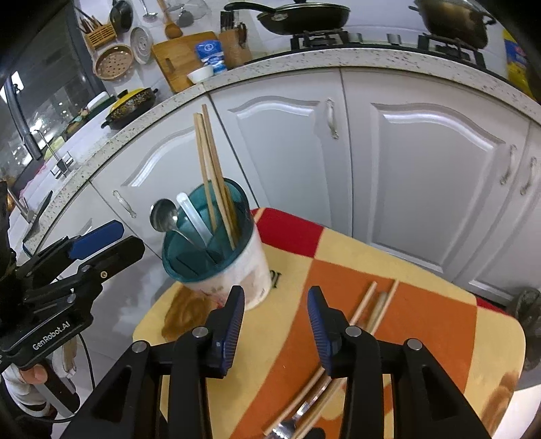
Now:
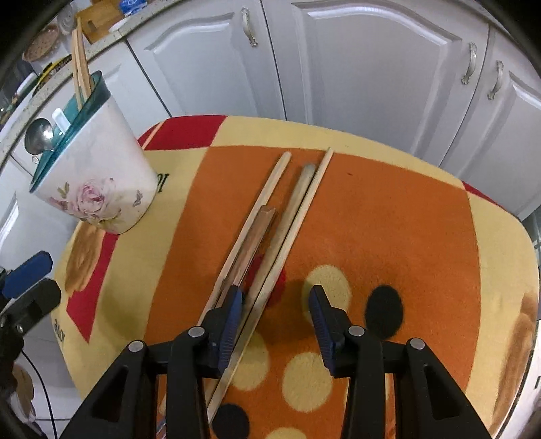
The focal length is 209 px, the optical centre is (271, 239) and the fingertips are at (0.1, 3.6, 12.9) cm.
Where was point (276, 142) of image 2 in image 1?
[362, 267]
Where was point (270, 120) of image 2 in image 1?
[357, 243]
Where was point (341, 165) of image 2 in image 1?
[402, 292]
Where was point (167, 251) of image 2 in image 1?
[283, 342]
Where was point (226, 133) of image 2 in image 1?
[325, 249]
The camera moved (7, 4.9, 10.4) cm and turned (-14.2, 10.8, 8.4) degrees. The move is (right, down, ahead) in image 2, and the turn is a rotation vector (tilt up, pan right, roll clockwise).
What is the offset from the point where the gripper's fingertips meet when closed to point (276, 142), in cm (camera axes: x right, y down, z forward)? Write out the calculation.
Same point in image 1: (362, 267)
Lens distortion: too large to triangulate
Depth ~ 18.7 cm
Right of the camera ~ 0.5 cm
Down from the camera ~ -9.4 cm
Offset = (right, down, depth) - fingertips = (0.5, -9.4, 18.7) - (0.1, 3.6, 12.9) = (0.4, -13.0, 5.8) cm
Between the fingers? no
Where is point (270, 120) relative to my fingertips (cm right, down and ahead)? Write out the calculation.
Same point in image 1: (357, 243)
Lens distortion: too large to triangulate
Depth ~ 20.5 cm
Right of the camera ~ -0.1 cm
Down from the camera ~ -13.2 cm
Offset = (right, down, depth) - fingertips = (-0.1, -13.2, 20.5) - (0.1, 3.6, 12.9) = (-0.2, -16.8, 7.6) cm
Between the fingers? no
